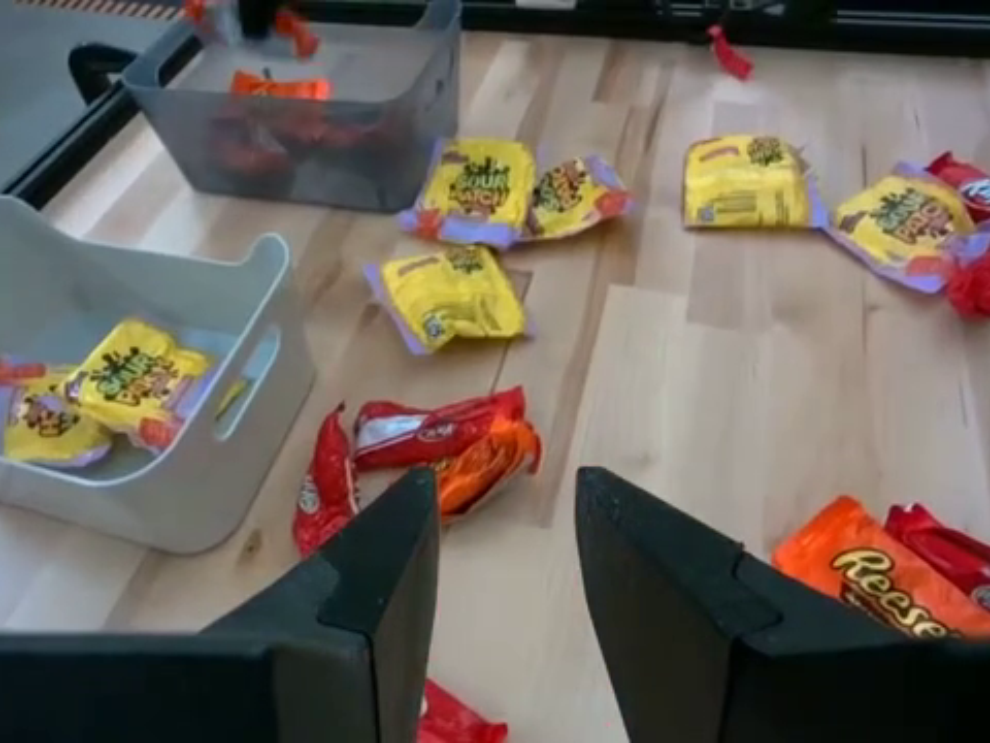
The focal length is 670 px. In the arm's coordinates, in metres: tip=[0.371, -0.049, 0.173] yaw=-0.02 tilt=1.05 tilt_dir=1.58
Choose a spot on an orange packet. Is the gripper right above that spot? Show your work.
Orange packet: at (489, 463)
Spot straight below the gripper: (504, 738)
Error right in the image ≈ -0.001 m
Error up in the image ≈ 0.099 m
Image right, in the arm's axes = (cos(yaw), sin(yaw)) = (cos(-0.02), sin(-0.02)) = (1.000, -0.020)
Image up, in the arm's axes = (-sin(yaw), cos(yaw)) = (0.020, 1.000)
Move = error right · image right + error up · image up = -0.001 · (1.000, -0.020) + 0.099 · (0.020, 1.000) = (0.001, 0.099) m
Goal = tip + move = (0.371, -0.049) + (0.001, 0.099) = (0.372, 0.050) m
Distance to move = √(0.001² + 0.099²) = 0.099 m
Lined up (within 0.02 m)? 0.099 ≥ 0.02, so no
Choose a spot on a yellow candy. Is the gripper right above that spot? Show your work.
Yellow candy: at (751, 186)
Spot straight below the gripper: (504, 738)
Error right in the image ≈ 0.162 m
Error up in the image ≈ 0.285 m
Image right, in the arm's axes = (cos(yaw), sin(yaw)) = (cos(-0.02), sin(-0.02)) = (1.000, -0.020)
Image up, in the arm's axes = (-sin(yaw), cos(yaw)) = (0.020, 1.000)
Move = error right · image right + error up · image up = 0.162 · (1.000, -0.020) + 0.285 · (0.020, 1.000) = (0.168, 0.282) m
Goal = tip + move = (0.371, -0.049) + (0.168, 0.282) = (0.539, 0.233) m
Distance to move = √(0.168² + 0.282²) = 0.328 m
Lined up (within 0.02 m)? 0.328 ≥ 0.02, so no
